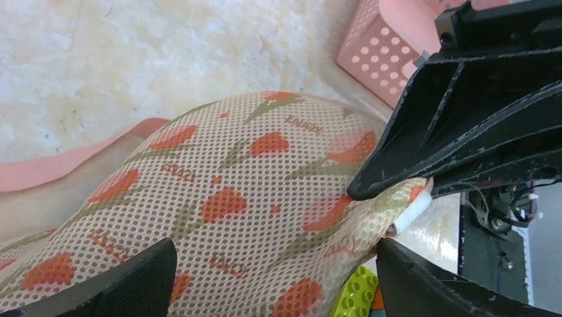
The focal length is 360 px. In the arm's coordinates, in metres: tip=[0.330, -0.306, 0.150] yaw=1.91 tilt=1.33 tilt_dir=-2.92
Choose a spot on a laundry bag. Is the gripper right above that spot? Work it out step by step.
Laundry bag: at (230, 184)
Going straight down, the gripper lands at: (265, 254)
Error right in the image ≈ -0.011 m
Error up in the image ≈ 0.041 m
Image right, in the arm's axes = (cos(yaw), sin(yaw)) = (cos(1.91), sin(1.91)) = (-0.333, 0.943)
Image up, in the arm's axes = (-sin(yaw), cos(yaw)) = (-0.943, -0.333)
Move = error right × image right + error up × image up = -0.011 × (-0.333, 0.943) + 0.041 × (-0.943, -0.333) = (-0.035, -0.024) m
New position = tip + move = (0.330, -0.306) + (-0.035, -0.024) = (0.295, -0.330) m
Distance to move = √((-0.035)² + (-0.024)²) = 0.042 m
Lined up (within 0.02 m)? 0.042 ≥ 0.02, so no
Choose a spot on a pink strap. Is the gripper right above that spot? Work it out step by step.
Pink strap: at (16, 176)
Going straight down, the gripper lands at: (265, 254)
Error right in the image ≈ -0.125 m
Error up in the image ≈ 0.065 m
Image right, in the arm's axes = (cos(yaw), sin(yaw)) = (cos(1.91), sin(1.91)) = (-0.333, 0.943)
Image up, in the arm's axes = (-sin(yaw), cos(yaw)) = (-0.943, -0.333)
Move = error right × image right + error up × image up = -0.125 × (-0.333, 0.943) + 0.065 × (-0.943, -0.333) = (-0.020, -0.140) m
New position = tip + move = (0.330, -0.306) + (-0.020, -0.140) = (0.310, -0.446) m
Distance to move = √((-0.020)² + (-0.140)²) = 0.141 m
Lined up (within 0.02 m)? 0.141 ≥ 0.02, so no
